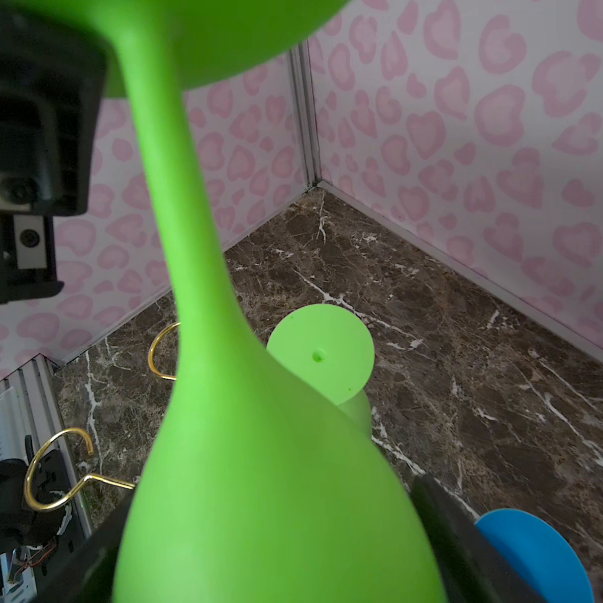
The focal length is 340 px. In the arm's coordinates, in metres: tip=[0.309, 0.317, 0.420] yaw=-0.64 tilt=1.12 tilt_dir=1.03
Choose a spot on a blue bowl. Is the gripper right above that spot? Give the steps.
Blue bowl: pixel (555, 579)
Going straight down, the gripper lands at: (343, 556)
Gap right in the picture: about 0.055 m
Gap up in the picture: about -0.017 m
Picture right, in the arm's axes = (cos(yaw), sin(yaw)) = (cos(-0.64), sin(-0.64)) = (0.802, -0.597)
Picture up, in the arm's axes = (-sin(yaw), cos(yaw)) = (0.597, 0.802)
Move = gap right * picture right + gap up * picture up = 0.055 * (0.802, -0.597) + (-0.017) * (0.597, 0.802) = (0.034, -0.046) m
Goal = tip + move = (0.309, 0.317) + (0.034, -0.046) = (0.343, 0.271) m
Length of the move = sqrt(0.034^2 + (-0.046)^2) = 0.057 m
Lined up (within 0.02 m)? 0.057 >= 0.02, so no
